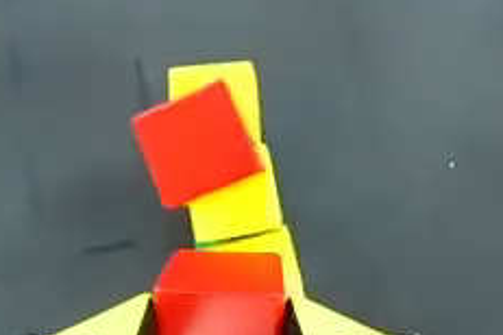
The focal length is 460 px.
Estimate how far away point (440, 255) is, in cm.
22.3
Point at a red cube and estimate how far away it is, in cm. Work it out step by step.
Pixel: (192, 138)
Endpoints: (147, 164), (243, 123)
Size in pixels = √((243 - 147)² + (164 - 123)²) = 104 px
Actual size ≈ 3.0 cm
Distance = focal length × actual size / size in pixels = 460 × 3.0 / 104 = 13.3 cm
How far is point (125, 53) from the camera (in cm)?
26.8
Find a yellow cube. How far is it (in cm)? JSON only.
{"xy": [279, 236], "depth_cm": 15.6}
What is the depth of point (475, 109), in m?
0.23
